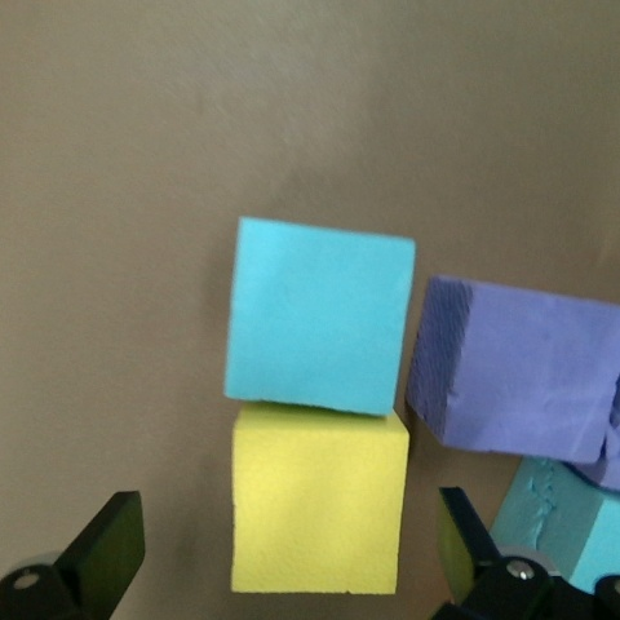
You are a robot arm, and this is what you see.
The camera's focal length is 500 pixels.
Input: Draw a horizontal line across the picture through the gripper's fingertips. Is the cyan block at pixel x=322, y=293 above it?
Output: yes
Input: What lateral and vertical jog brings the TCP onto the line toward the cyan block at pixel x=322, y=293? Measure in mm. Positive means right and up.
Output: [11, 65]
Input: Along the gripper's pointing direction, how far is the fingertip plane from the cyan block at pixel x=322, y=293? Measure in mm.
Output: 8
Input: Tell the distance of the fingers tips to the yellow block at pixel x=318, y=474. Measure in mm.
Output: 13
